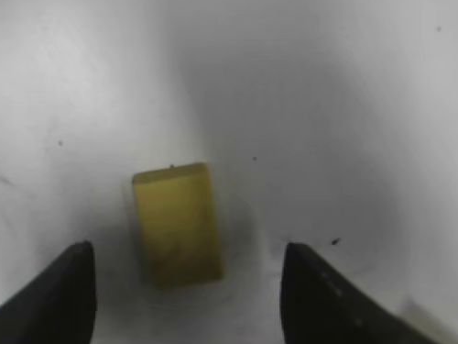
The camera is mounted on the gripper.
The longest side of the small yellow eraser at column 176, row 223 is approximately 4 cm.
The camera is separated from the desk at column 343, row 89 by 14 cm.
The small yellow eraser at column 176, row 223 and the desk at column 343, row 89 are 7 cm apart.
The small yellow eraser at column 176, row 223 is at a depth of 13 cm.
